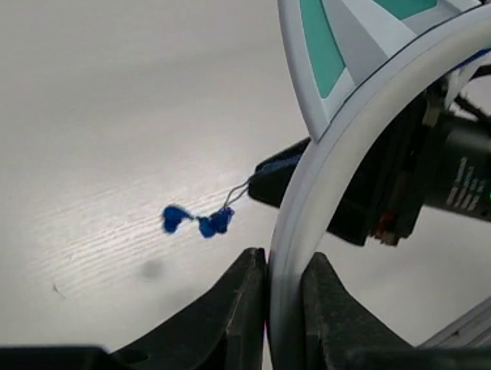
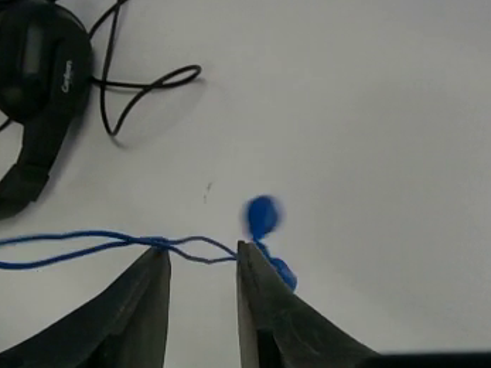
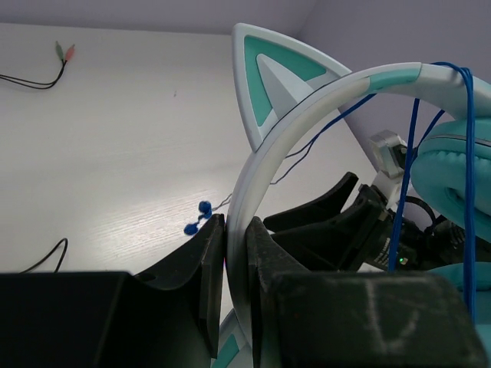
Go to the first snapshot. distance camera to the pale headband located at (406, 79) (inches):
5
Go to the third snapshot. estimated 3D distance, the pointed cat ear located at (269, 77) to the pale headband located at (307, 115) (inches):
1
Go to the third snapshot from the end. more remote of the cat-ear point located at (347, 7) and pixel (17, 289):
pixel (17, 289)
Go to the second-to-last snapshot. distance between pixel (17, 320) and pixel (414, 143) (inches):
11
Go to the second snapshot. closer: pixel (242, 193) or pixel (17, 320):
pixel (242, 193)
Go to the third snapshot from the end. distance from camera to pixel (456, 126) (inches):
10
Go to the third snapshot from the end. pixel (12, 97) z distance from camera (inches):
19
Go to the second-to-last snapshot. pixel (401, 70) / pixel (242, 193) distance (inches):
4
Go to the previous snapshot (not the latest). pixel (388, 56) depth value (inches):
12
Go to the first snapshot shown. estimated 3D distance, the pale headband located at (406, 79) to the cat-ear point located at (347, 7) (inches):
1
